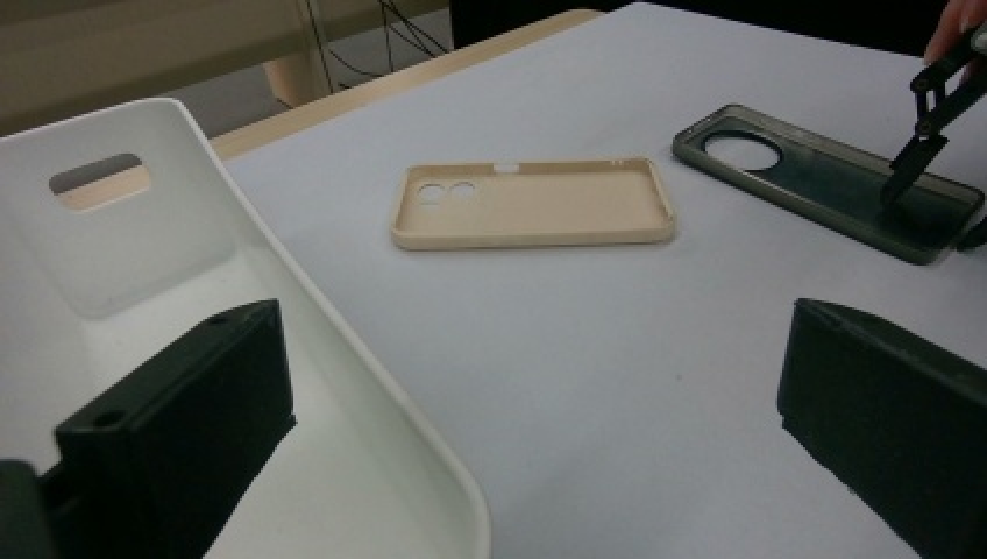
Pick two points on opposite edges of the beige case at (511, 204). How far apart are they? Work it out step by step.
Actual size ≈ 17.1 cm
Edge pixels: (396, 207), (666, 200)
Apparent size = sqrt((666 - 396)^2 + (207 - 200)^2) = 270 px
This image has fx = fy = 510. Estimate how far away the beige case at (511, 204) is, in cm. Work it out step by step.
Depth = focal length * actual size / apparent size = 510 * 17.1 / 270 = 32.3 cm
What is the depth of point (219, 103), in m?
2.160
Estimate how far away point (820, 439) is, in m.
0.080
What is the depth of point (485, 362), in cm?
23.6
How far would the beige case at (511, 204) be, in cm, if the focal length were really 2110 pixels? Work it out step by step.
Depth = focal length * actual size / apparent size = 2110 * 17.1 / 270 = 133.6 cm
